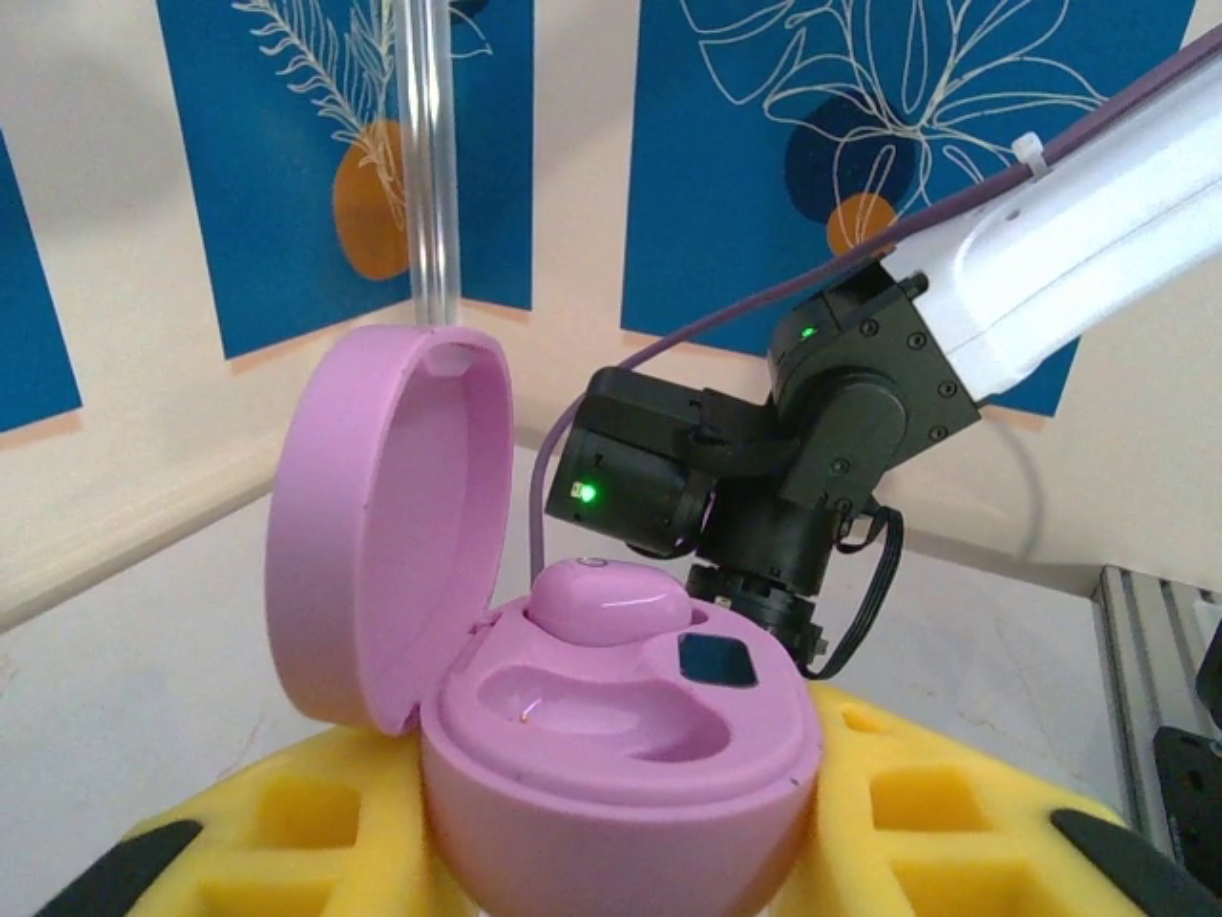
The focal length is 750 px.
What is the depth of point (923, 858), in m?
0.057
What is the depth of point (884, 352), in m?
0.266
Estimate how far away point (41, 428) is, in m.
0.532
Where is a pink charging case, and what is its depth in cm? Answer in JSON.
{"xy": [562, 698], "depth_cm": 7.8}
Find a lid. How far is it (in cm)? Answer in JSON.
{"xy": [396, 463], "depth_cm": 8.1}
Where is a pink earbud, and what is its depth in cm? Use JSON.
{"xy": [592, 602], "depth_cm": 8.8}
